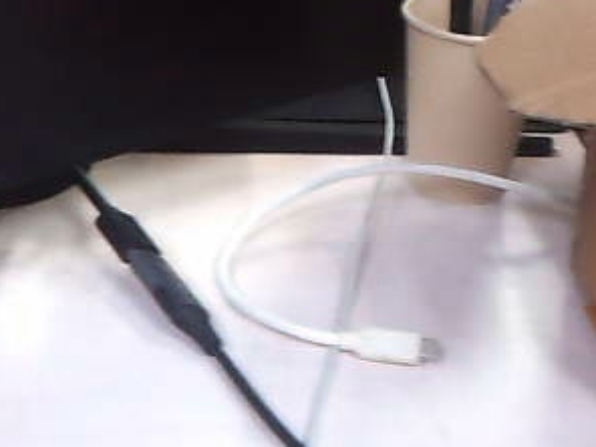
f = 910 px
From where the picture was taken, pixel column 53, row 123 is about 37.3 centimetres away.
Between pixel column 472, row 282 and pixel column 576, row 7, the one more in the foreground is pixel column 576, row 7.
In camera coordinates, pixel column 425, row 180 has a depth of 47.7 centimetres.
